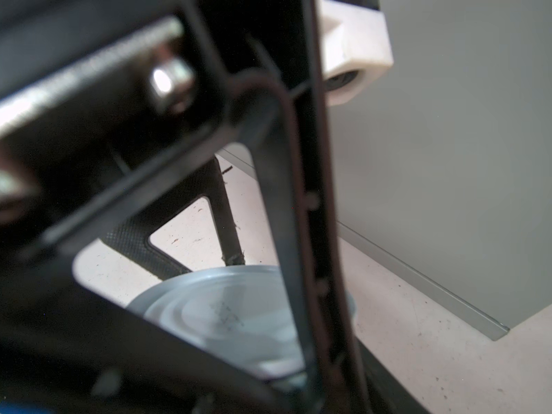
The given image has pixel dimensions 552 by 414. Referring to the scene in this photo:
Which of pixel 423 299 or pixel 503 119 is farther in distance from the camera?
pixel 423 299

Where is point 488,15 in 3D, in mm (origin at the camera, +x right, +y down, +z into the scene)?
(111, -96, 142)

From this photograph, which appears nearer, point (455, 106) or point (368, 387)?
point (368, 387)

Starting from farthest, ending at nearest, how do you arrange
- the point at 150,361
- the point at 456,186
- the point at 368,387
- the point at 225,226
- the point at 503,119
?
the point at 456,186
the point at 503,119
the point at 225,226
the point at 368,387
the point at 150,361

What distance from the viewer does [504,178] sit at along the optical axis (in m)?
0.174

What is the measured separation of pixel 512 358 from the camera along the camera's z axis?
0.230m

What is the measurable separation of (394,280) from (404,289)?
12mm

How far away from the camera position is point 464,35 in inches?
5.96

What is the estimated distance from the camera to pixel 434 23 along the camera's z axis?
0.157m

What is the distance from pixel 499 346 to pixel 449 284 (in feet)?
0.191

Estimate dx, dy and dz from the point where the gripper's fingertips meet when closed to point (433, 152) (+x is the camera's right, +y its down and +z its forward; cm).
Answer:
(13.1, -8.9, 10.1)

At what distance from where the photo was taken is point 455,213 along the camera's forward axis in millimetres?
206

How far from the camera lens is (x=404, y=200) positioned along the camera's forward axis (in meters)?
0.232

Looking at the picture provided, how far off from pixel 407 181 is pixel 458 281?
9.8 centimetres

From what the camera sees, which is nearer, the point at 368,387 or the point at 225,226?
the point at 368,387

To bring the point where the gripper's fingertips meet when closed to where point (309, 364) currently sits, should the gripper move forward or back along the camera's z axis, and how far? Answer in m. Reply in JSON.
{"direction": "back", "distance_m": 0.045}

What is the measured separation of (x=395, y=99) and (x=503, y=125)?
2.48 inches

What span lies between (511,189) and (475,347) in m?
0.143

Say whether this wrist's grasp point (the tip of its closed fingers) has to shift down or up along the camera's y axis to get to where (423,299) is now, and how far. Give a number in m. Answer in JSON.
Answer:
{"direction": "down", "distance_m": 0.039}

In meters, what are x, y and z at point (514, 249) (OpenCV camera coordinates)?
(0.166, 0.028, 0.192)

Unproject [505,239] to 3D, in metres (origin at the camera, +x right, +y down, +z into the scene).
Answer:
(0.161, 0.022, 0.192)

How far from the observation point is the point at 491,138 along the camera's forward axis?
16.8 centimetres

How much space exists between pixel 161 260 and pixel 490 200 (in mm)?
220

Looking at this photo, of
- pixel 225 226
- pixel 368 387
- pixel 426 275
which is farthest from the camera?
pixel 426 275

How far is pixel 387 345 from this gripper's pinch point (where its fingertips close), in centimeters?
19.6

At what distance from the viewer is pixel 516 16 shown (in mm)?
137

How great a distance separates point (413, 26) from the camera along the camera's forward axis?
0.164 metres
